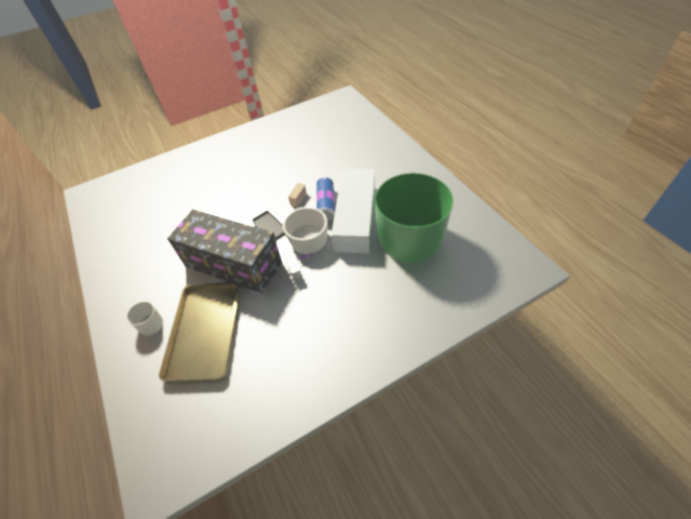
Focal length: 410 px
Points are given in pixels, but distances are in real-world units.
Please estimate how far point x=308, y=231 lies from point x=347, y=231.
13.8 cm.
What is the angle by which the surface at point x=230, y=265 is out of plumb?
1 deg.
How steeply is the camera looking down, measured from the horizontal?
52 deg.
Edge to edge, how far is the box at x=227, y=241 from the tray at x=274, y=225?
4.7 cm.
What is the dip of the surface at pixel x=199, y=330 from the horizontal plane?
0 deg.
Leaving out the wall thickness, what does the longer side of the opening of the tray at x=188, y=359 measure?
23.0 cm.
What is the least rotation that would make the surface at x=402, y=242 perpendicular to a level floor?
4 deg.
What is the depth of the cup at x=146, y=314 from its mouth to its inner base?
5.3 cm.
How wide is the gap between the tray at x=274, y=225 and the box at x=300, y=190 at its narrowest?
5.8 cm.
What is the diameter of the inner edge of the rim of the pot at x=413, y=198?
17.7 cm.
